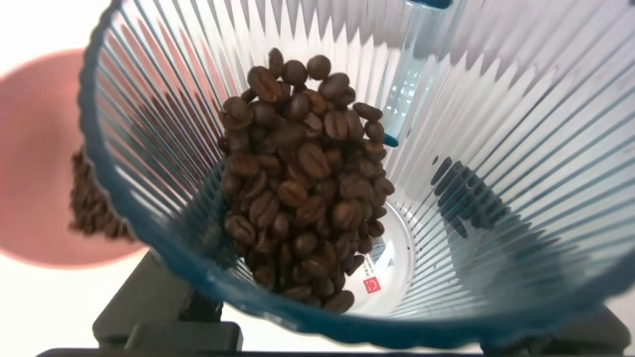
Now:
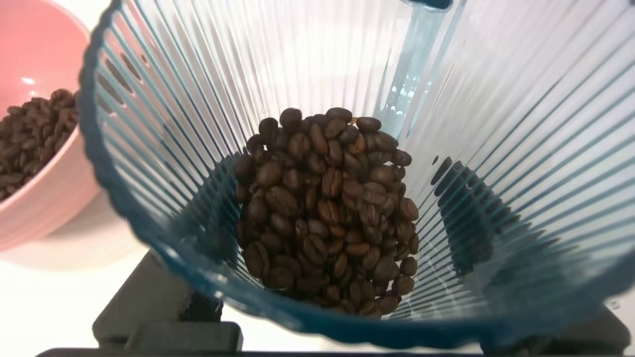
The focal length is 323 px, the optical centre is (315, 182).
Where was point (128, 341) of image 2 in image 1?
on the gripper
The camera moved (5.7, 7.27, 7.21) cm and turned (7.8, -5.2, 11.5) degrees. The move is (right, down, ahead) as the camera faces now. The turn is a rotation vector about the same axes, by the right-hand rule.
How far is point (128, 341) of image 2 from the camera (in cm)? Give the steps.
Match in image 1: it moves with the camera, so can't triangulate
Depth ≈ 6.1 cm
